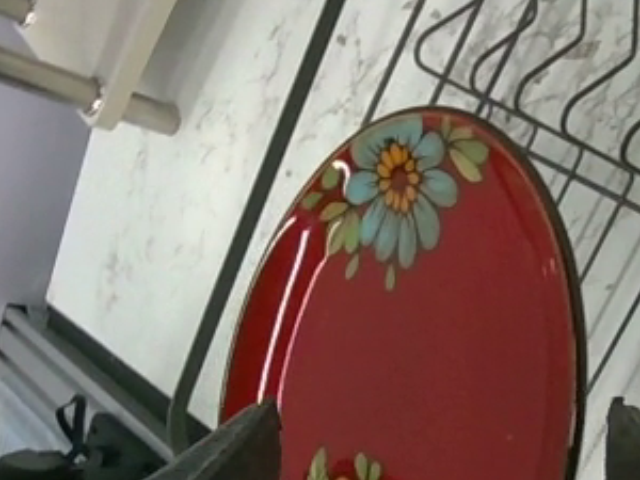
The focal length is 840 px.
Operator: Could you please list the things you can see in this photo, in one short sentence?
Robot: I can see a red plate with flowers on it, a black wire rack, a pale marbled surface, some metal bars and dark gripper fingers.
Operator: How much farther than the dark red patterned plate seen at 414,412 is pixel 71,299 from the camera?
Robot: 55.3 cm
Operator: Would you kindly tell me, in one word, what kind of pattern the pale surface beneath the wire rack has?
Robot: Marbled
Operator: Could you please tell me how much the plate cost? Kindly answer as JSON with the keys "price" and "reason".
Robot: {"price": null, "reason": "The price can't be told from the photo."}
